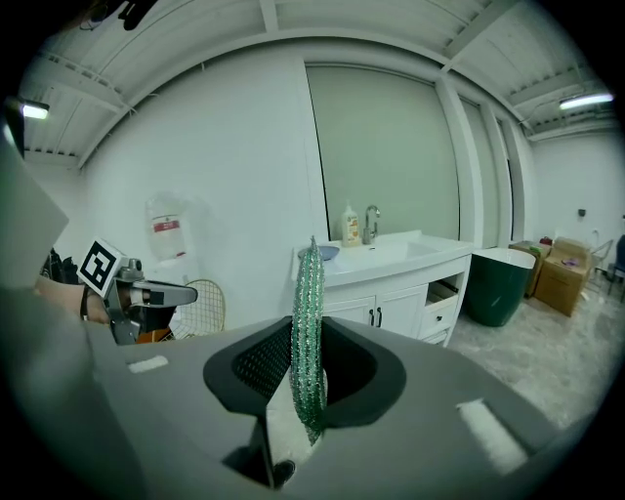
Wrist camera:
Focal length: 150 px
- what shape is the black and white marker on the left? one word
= square
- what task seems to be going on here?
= cleaning around a bathroom sink
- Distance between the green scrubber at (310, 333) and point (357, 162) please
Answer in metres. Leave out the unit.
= 1.219
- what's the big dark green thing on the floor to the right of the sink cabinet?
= a bathtub
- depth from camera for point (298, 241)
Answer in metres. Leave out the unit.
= 1.010
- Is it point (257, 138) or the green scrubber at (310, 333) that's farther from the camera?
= point (257, 138)
